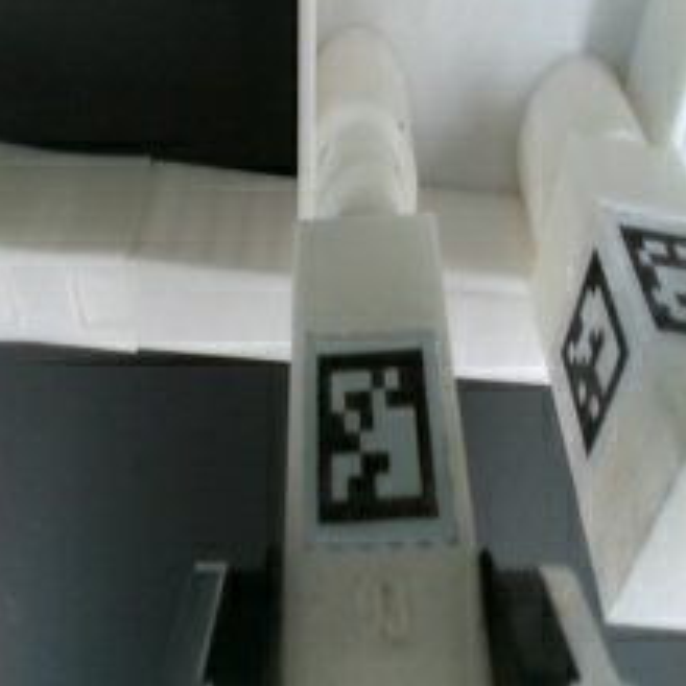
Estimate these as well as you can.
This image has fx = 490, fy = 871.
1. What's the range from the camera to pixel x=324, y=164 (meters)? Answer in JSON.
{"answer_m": 0.124}
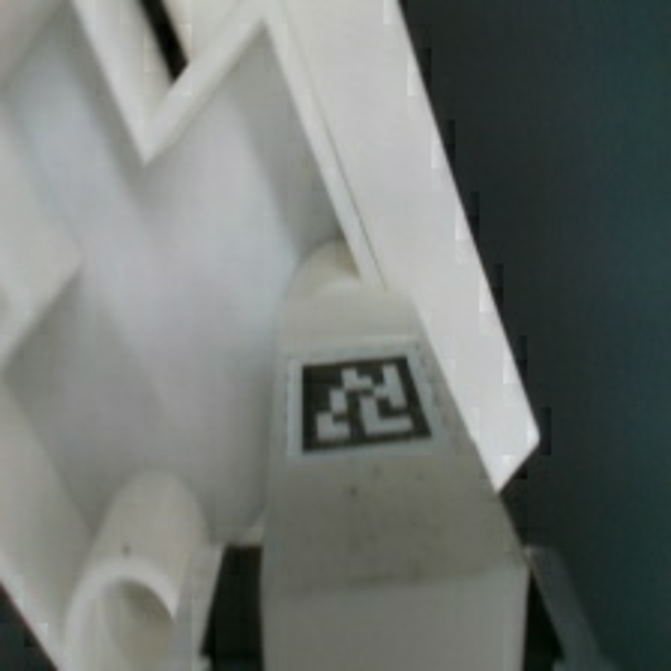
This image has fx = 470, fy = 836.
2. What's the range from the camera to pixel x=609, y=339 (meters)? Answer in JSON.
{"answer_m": 0.150}
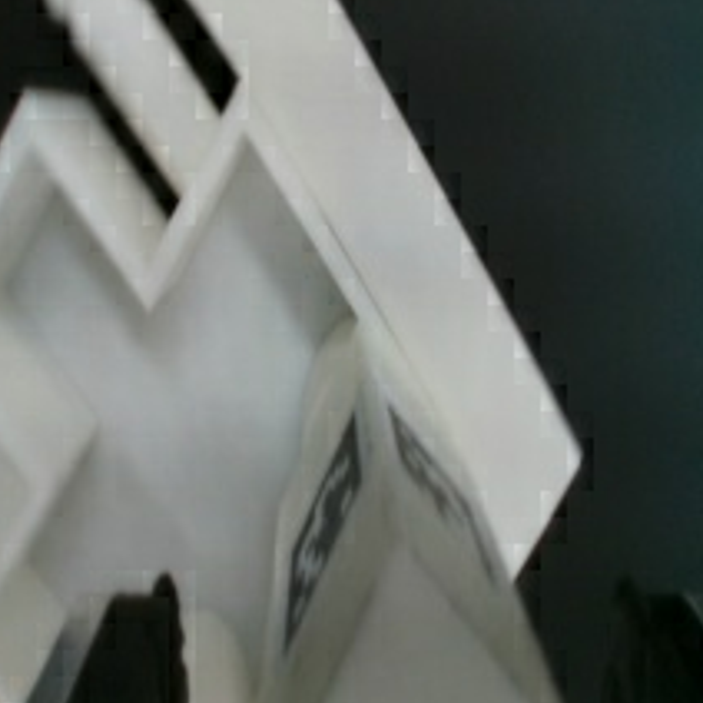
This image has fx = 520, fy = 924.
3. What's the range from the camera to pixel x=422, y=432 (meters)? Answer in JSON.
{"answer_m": 0.104}
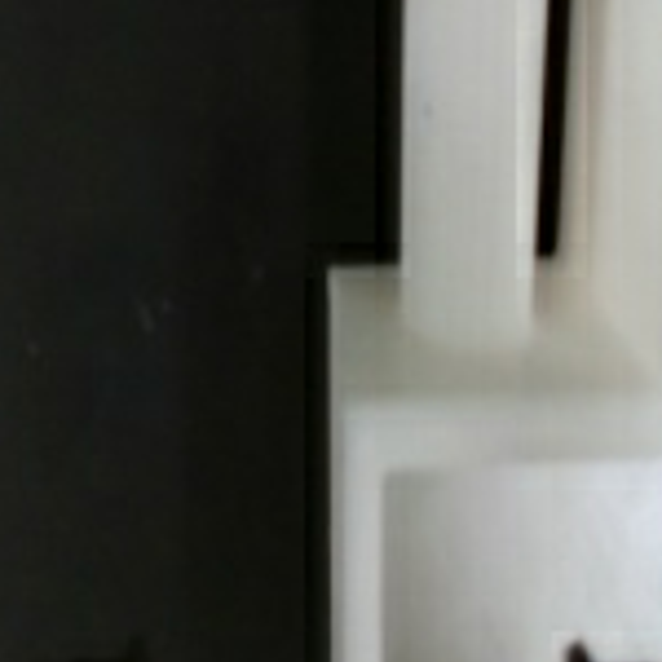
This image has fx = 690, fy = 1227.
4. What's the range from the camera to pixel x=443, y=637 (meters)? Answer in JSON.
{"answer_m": 0.101}
